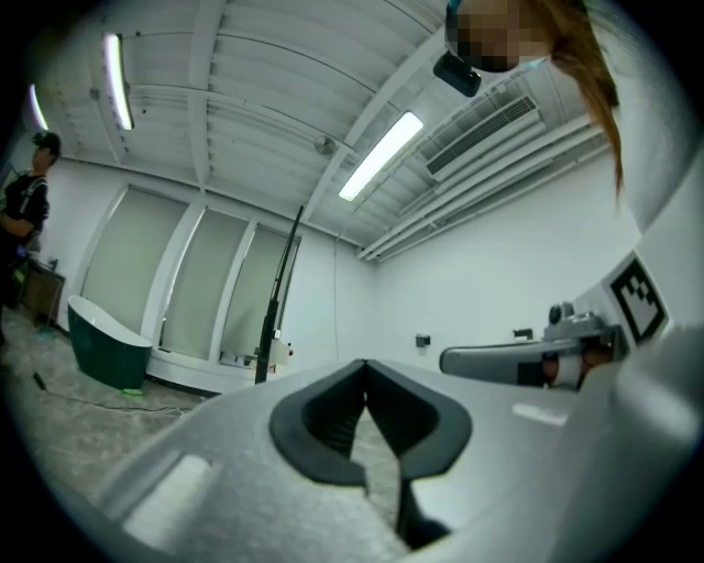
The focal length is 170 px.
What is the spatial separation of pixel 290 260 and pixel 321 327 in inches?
42.36

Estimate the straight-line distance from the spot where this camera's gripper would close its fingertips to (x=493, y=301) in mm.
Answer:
1724

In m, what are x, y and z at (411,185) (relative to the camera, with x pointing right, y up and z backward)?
(0.662, 1.112, -1.741)

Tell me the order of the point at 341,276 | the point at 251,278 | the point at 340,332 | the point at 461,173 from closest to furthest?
the point at 461,173
the point at 251,278
the point at 340,332
the point at 341,276

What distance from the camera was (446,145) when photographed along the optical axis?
121.0 centimetres

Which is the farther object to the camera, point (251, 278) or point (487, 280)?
point (251, 278)

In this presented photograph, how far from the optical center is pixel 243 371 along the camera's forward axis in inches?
59.98

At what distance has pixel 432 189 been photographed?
1.647 m

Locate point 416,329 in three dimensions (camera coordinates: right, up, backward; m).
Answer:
(0.746, -0.613, -1.921)

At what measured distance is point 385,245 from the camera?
244.6 centimetres

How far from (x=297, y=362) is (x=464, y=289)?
2.123 m

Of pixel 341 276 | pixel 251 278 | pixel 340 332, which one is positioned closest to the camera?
pixel 251 278

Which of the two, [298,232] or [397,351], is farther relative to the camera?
[298,232]

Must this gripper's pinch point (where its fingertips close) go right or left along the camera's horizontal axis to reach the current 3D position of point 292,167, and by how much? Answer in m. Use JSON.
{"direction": "left", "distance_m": 0.747}

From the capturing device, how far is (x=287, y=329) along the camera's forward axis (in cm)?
197.0

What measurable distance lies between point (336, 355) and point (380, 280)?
4.595 feet

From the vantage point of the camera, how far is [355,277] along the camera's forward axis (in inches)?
107.08

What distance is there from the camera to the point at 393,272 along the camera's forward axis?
259.6 cm

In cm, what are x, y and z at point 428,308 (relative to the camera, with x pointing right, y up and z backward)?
(87.1, -34.6, -187.1)

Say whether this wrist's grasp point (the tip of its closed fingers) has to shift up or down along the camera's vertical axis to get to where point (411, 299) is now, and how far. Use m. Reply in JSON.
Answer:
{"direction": "down", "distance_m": 0.214}

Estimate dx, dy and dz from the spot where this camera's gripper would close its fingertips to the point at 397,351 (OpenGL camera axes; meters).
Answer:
(0.547, -0.896, -1.941)

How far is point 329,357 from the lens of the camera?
210.7cm

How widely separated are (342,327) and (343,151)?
2.152m

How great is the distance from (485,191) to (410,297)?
5.020 ft

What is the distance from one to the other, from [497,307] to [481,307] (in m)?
0.159

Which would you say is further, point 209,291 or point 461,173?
point 209,291

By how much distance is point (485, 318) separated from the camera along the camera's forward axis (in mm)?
1289
